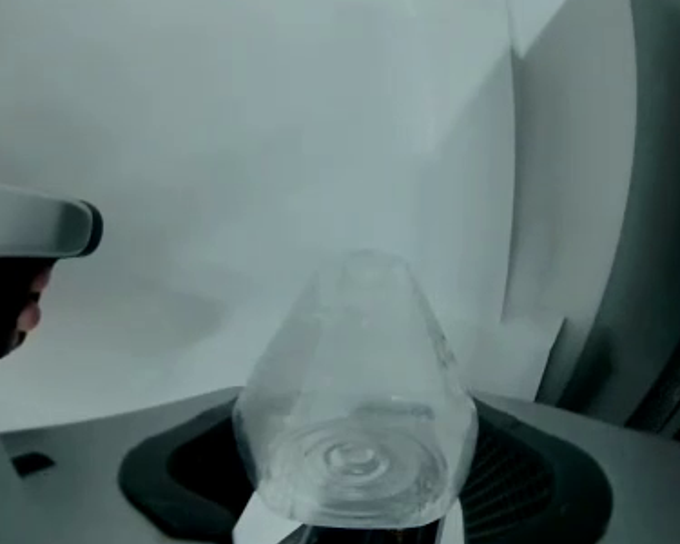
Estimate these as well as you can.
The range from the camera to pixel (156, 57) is 7.0 inches.
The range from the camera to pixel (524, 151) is 14.8 inches.
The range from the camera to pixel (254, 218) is 11.2 inches.
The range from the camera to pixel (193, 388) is 11.0 inches.
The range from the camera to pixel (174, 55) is 7.3 inches.
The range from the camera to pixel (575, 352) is 17.1 inches.
